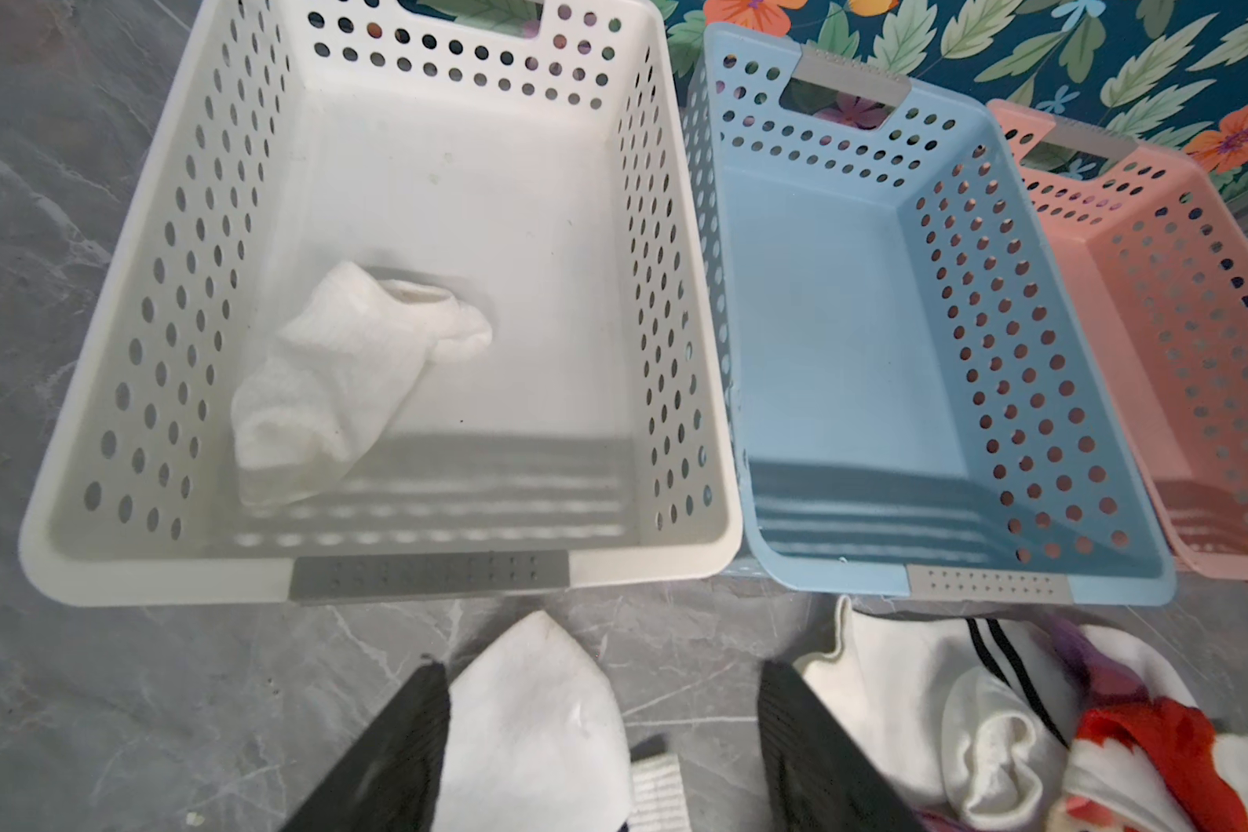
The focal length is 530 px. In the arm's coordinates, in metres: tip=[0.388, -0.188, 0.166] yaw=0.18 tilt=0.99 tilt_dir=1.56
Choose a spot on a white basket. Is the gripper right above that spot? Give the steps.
White basket: pixel (474, 161)
Going straight down, the gripper lands at: (519, 692)
Error right in the picture ≈ -0.049 m
Error up in the picture ≈ 0.266 m
Picture right, in the arm's axes = (cos(yaw), sin(yaw)) = (cos(0.18), sin(0.18)) = (0.984, 0.179)
Picture up, in the arm's axes = (-sin(yaw), cos(yaw)) = (-0.179, 0.984)
Move = error right × picture right + error up × picture up = -0.049 × (0.984, 0.179) + 0.266 × (-0.179, 0.984) = (-0.096, 0.253) m
Target = tip + move = (0.388, -0.188) + (-0.096, 0.253) = (0.292, 0.065) m
Length of the move = √((-0.096)² + 0.253²) = 0.271 m
Lined up (within 0.02 m)? 0.271 ≥ 0.02, so no
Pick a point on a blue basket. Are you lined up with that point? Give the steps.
Blue basket: pixel (934, 455)
Going straight down, the gripper lands at: (519, 692)
Error right in the picture ≈ 0.249 m
Error up in the picture ≈ 0.121 m
Picture right, in the arm's axes = (cos(yaw), sin(yaw)) = (cos(0.18), sin(0.18)) = (0.984, 0.179)
Picture up, in the arm's axes = (-sin(yaw), cos(yaw)) = (-0.179, 0.984)
Move = error right × picture right + error up × picture up = 0.249 × (0.984, 0.179) + 0.121 × (-0.179, 0.984) = (0.223, 0.164) m
Target = tip + move = (0.388, -0.188) + (0.223, 0.164) = (0.611, -0.024) m
Length of the move = √(0.223² + 0.164²) = 0.277 m
Lined up (within 0.02 m)? 0.277 ≥ 0.02, so no
